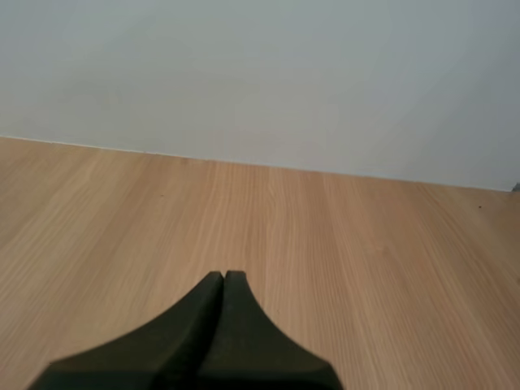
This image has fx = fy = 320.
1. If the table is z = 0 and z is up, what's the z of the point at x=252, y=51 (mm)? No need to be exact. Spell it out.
one hundred sixty-six millimetres
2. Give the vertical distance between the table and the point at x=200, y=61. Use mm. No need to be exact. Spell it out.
one hundred forty-six millimetres
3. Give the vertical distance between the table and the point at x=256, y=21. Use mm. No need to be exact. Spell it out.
two hundred one millimetres
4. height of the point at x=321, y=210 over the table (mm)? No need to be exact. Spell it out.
zero millimetres
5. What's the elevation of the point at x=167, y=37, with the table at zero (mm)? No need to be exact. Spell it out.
one hundred seventy-one millimetres
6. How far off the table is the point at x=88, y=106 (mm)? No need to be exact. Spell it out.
sixty-six millimetres
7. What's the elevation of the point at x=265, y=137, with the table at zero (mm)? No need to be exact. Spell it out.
forty-nine millimetres
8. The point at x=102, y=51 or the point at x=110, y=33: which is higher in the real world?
the point at x=110, y=33
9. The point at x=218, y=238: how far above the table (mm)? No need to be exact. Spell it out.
zero millimetres
